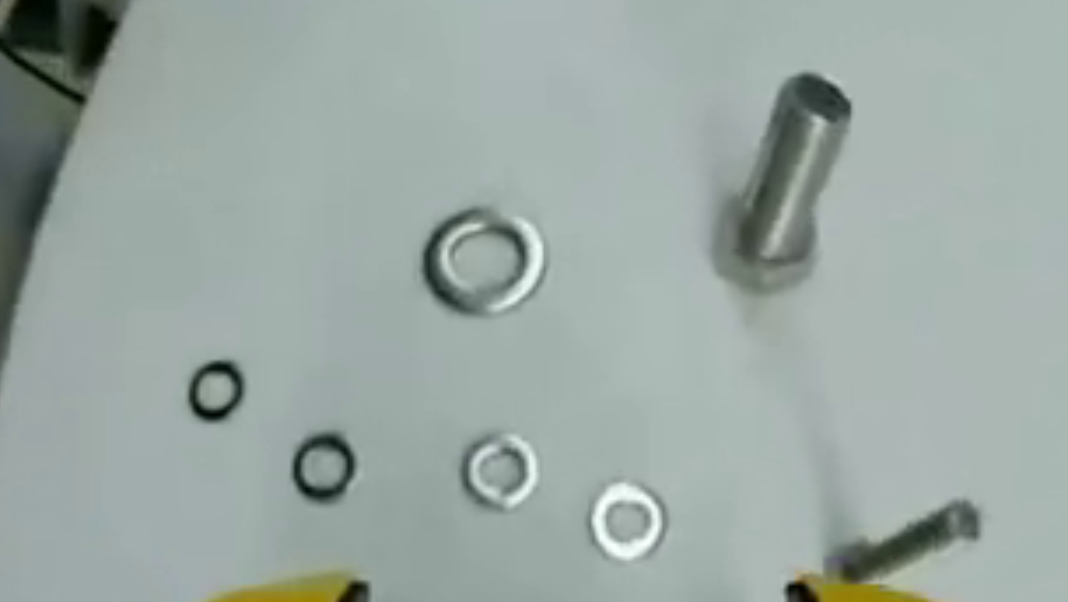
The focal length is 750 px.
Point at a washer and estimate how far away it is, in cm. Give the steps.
Location: (481, 222)
Edge pixels: (425, 260), (544, 260)
Span in the image = 544 − 425 = 119 px
Actual span ≈ 3.5 cm
Depth = focal length × actual span ÷ span in the image = 750 × 3.5 ÷ 119 = 22.1 cm
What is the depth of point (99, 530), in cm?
17.0
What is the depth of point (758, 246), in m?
0.199
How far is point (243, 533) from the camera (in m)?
0.171
